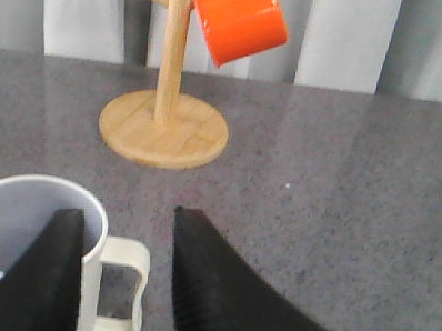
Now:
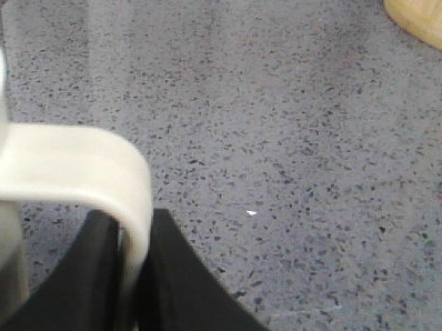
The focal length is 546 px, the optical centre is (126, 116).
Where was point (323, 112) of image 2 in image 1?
hidden
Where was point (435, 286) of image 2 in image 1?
hidden
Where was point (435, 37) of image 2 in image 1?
[110, 143]
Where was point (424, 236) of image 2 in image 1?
hidden
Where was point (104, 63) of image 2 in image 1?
out of view
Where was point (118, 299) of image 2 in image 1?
moved
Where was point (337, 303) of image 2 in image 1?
out of view
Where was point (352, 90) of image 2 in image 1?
hidden
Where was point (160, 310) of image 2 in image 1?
on the gripper
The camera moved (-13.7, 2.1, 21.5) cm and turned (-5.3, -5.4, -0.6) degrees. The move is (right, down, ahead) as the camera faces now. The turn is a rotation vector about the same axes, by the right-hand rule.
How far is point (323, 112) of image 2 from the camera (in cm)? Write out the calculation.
Match in image 1: hidden, so can't triangulate
Estimated depth ~ 25.7 cm
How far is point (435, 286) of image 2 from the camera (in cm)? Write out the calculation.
Match in image 1: hidden, so can't triangulate
Estimated depth ~ 18.2 cm
